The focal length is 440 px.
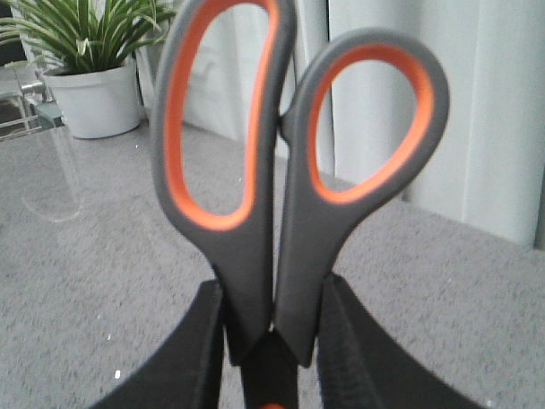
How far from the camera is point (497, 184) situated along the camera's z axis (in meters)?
0.440

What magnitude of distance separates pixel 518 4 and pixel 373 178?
0.353 meters

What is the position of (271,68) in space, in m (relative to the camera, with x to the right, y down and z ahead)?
(0.000, -0.031, 0.099)

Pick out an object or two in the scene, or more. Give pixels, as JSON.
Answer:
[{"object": "scissors", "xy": [284, 194]}]

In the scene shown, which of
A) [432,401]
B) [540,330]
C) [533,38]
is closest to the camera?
[432,401]

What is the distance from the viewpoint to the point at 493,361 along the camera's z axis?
12.71 inches

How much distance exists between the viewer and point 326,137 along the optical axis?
0.617 meters

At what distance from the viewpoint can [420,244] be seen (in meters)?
0.462

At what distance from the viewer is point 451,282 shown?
0.405 m

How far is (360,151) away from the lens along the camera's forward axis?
572 mm

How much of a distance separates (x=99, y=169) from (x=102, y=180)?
51 millimetres

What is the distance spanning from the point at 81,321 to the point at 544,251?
44.5 cm

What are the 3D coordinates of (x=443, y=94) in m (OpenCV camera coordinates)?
(0.039, -0.025, 0.099)

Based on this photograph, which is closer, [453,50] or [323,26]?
[453,50]

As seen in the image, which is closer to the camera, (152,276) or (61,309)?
(61,309)

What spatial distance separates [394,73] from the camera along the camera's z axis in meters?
0.507

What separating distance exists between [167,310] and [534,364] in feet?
0.974

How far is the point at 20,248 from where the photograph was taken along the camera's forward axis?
533 millimetres
